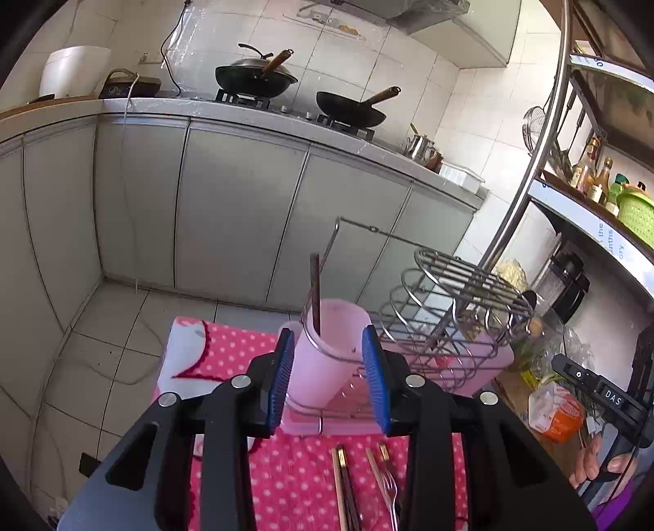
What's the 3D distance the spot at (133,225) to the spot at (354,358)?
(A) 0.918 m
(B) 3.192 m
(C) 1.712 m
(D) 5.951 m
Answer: (A) 0.918 m
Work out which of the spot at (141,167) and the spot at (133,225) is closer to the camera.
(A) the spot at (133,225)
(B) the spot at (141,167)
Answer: (B) the spot at (141,167)
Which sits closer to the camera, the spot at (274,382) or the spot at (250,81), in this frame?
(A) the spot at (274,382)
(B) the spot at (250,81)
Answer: (A) the spot at (274,382)
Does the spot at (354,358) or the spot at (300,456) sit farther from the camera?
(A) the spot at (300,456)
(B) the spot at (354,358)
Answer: (A) the spot at (300,456)
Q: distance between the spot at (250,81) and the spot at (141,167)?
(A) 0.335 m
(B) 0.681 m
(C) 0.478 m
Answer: (C) 0.478 m
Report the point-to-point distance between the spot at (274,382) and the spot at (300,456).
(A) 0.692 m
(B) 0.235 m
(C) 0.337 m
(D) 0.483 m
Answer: (B) 0.235 m
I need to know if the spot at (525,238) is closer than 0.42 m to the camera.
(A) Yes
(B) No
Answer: (B) No
